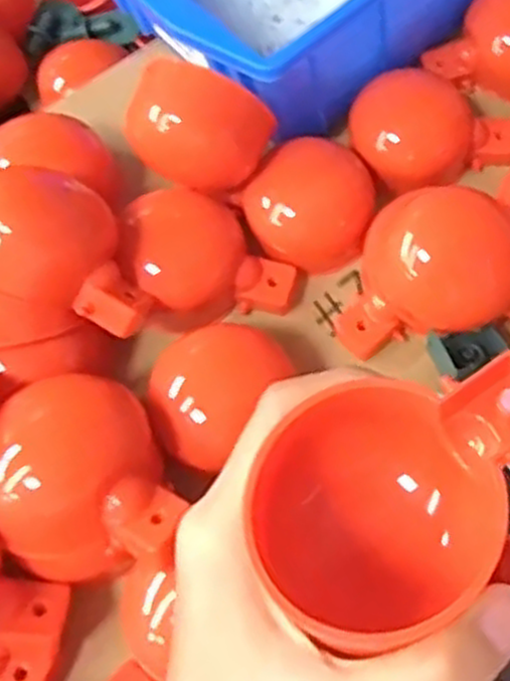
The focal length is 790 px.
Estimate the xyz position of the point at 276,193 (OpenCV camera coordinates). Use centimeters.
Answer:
(1.0, -6.8, 36.0)

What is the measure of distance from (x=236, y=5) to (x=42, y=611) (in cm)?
28.7

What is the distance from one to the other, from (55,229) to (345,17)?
6.01 inches

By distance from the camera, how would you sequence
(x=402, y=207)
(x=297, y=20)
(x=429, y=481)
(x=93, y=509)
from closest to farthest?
(x=429, y=481)
(x=93, y=509)
(x=402, y=207)
(x=297, y=20)

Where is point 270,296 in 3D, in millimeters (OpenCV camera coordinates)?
(7, -21, 361)

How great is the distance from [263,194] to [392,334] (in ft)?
0.287

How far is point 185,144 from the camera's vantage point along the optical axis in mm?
333

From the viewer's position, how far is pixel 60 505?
0.971ft

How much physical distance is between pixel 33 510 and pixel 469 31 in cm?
29.4

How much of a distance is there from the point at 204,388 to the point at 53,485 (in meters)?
0.068

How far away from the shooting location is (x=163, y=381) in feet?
1.091

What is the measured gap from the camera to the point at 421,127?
1.192 feet

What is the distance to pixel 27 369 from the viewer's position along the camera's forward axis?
1.103 ft

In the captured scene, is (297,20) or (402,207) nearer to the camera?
(402,207)

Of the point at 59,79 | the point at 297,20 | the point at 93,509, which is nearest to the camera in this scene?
the point at 93,509

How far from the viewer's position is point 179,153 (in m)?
0.336

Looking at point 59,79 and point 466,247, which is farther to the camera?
point 59,79

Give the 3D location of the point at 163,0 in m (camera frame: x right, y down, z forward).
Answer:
(-0.041, -0.150, 0.338)

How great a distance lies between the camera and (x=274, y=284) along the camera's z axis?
1.185ft

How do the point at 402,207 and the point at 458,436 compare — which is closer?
the point at 458,436

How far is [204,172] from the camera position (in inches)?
13.42

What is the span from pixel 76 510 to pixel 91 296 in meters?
0.081

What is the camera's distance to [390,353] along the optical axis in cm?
35.5
